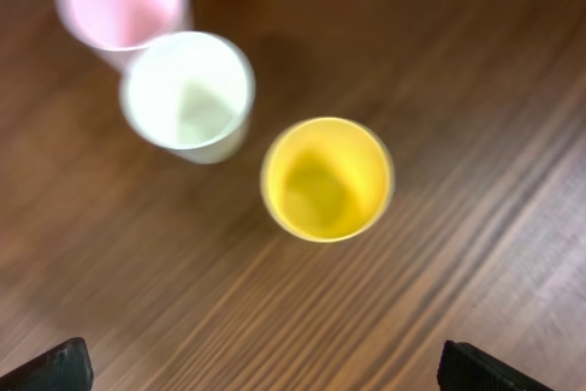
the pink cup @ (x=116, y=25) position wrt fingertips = 0.13 m to the left, 0.08 m up and 0.26 m forward
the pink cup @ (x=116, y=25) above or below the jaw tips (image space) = above
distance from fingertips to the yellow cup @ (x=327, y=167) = 0.24 m
